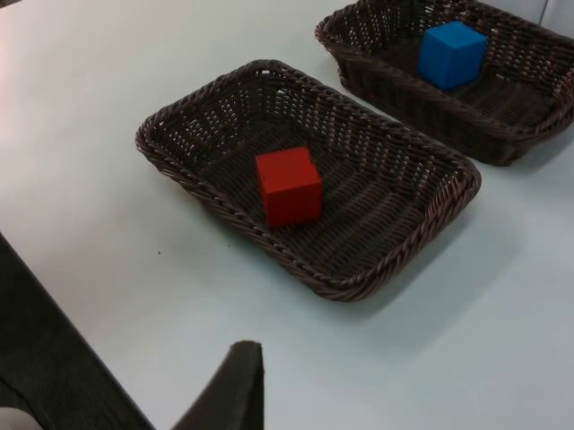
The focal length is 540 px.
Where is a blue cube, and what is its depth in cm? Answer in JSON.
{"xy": [452, 54], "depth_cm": 59.5}
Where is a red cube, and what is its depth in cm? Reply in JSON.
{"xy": [287, 186], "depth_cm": 47.3}
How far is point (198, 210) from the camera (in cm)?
54.2
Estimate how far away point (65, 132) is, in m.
0.630
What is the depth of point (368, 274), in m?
0.408
